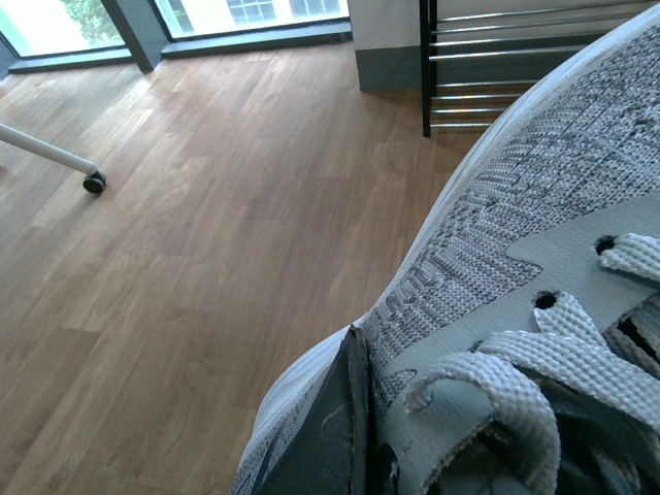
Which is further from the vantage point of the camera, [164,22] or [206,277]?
[164,22]

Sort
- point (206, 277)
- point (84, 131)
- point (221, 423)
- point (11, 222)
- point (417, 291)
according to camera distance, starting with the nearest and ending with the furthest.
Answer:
point (417, 291) < point (221, 423) < point (206, 277) < point (11, 222) < point (84, 131)

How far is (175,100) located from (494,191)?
56.06 inches

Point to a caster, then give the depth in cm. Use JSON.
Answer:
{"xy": [95, 184], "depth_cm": 107.2}

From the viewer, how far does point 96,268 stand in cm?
86.6

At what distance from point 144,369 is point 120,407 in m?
0.066

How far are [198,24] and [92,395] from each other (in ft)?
4.355

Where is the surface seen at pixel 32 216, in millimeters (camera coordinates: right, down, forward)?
(-779, -93, 1067)

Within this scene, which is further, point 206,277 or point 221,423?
point 206,277

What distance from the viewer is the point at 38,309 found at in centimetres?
82.8

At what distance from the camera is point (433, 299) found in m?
0.084

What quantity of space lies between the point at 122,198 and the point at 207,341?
1.745 feet

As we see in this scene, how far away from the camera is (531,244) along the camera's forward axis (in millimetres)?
78

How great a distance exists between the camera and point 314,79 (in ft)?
3.971

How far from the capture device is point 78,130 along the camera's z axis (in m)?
1.336

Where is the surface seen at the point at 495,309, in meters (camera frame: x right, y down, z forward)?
(0.030, 0.011, 0.074)

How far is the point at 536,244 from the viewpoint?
0.253ft

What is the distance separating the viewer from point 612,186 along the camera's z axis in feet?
0.246
